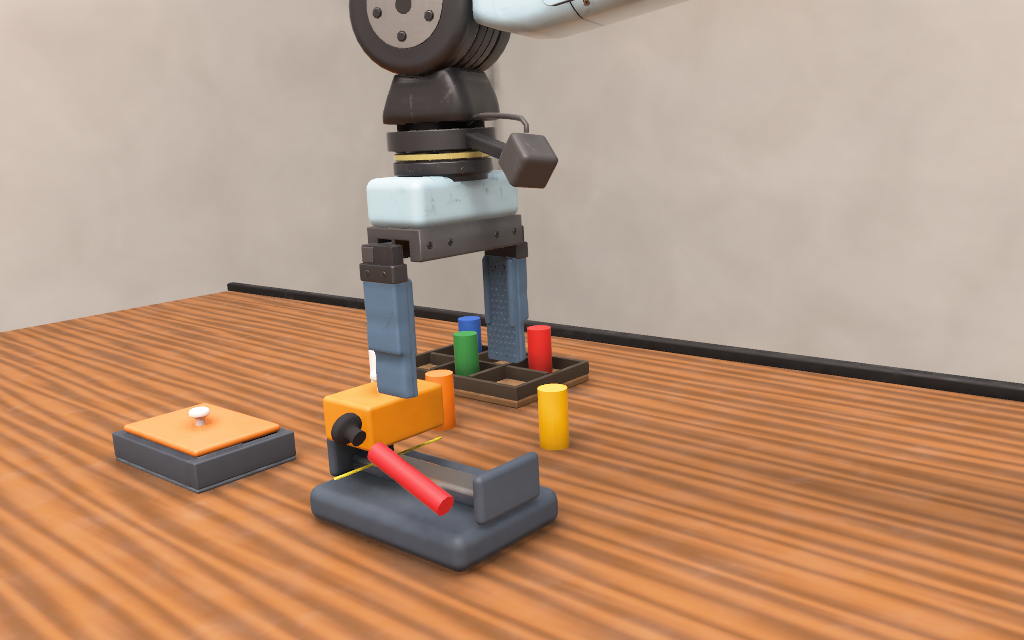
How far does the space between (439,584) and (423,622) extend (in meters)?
0.051

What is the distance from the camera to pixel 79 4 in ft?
8.451

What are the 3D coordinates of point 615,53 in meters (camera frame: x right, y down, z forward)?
(0.391, -1.007, 3.465)

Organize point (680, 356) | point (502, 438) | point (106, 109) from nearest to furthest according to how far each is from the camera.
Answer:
point (502, 438) → point (680, 356) → point (106, 109)

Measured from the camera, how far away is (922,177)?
2827mm

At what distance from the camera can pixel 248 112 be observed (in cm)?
301.3

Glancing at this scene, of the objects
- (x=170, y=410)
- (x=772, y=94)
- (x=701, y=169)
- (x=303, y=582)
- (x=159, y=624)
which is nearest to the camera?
(x=159, y=624)

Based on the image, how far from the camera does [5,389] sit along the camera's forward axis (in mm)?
1247

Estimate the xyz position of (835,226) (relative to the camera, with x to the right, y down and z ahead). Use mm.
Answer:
(1070, -309, 3034)

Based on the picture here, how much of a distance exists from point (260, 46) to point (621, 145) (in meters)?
1.366

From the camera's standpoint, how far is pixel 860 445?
882 millimetres

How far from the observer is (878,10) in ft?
9.257

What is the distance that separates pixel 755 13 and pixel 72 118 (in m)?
2.165

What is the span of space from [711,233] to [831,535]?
2729 mm

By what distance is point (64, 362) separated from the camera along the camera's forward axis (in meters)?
1.389

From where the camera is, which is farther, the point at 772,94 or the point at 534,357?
the point at 772,94

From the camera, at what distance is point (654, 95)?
11.118 feet

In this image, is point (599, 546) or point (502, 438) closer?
point (599, 546)

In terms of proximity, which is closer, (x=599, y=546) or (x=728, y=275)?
(x=599, y=546)

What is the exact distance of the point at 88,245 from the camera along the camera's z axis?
2661 mm

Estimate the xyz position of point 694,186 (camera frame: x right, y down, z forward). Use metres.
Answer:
(0.666, -0.488, 3.350)

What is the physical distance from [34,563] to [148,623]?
0.531 feet

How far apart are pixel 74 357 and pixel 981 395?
4.146ft
